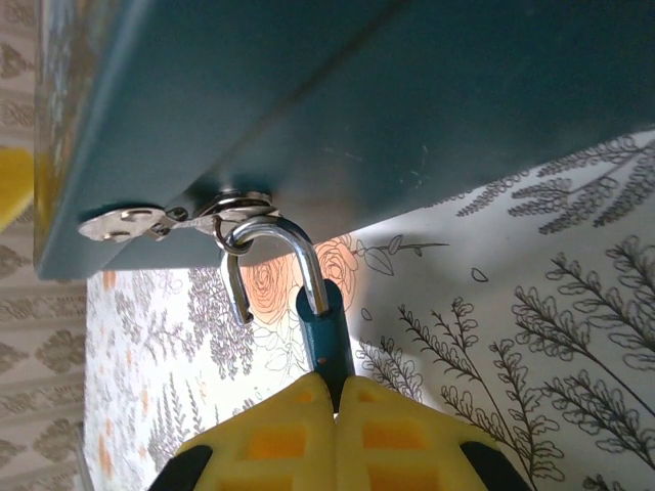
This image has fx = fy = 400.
Depth of the padlock at 323,339 from the viewer in meters? Digits only. -> 0.092
Depth of the latch at 175,218 from the viewer in meters? Digits only. -> 0.083
Depth of the point at 19,336 from the viewer in meters? Digits only. -> 0.584
Depth of the point at 424,128 from the viewer in meters? Digits only. -> 0.061
Depth of the point at 637,205 from the viewer in meters? Digits only. -> 0.065
Depth of the point at 35,281 from the viewer in meters? Digits only. -> 0.592
